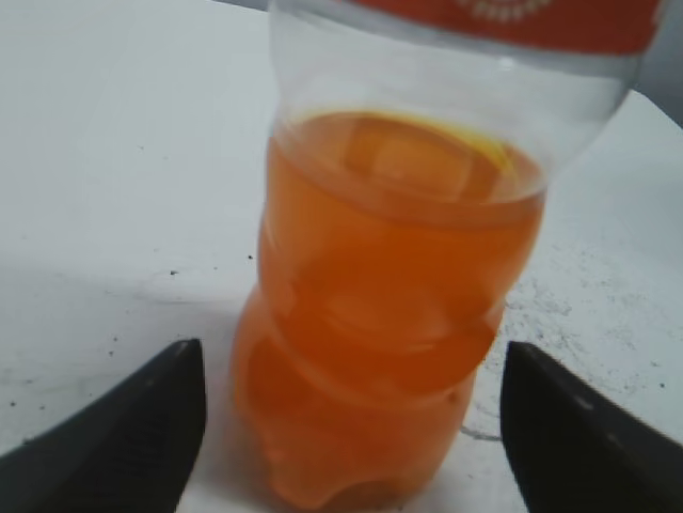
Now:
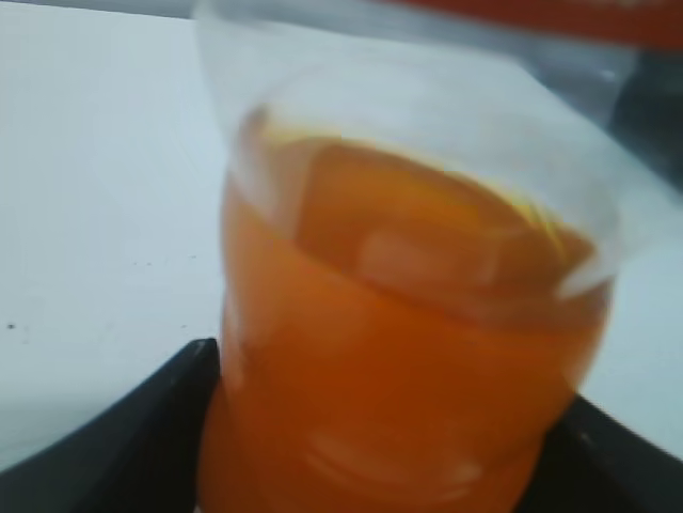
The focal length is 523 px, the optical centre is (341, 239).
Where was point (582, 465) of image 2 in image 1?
on the gripper
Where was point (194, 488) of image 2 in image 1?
on the gripper
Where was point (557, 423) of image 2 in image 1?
on the gripper
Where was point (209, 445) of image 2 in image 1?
on the gripper
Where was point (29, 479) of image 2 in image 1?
on the gripper
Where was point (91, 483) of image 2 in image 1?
on the gripper
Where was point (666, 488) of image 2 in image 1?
on the gripper
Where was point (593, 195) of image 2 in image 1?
out of view
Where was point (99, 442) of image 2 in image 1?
on the gripper
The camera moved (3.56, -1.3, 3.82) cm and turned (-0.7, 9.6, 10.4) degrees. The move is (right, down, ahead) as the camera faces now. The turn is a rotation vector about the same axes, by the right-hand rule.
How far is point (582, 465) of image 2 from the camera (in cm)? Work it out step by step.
In image 1: it moves with the camera, so can't triangulate
Estimated depth ≈ 7.5 cm
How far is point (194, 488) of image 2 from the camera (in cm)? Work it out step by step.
In image 1: it moves with the camera, so can't triangulate
Estimated depth ≈ 10.1 cm
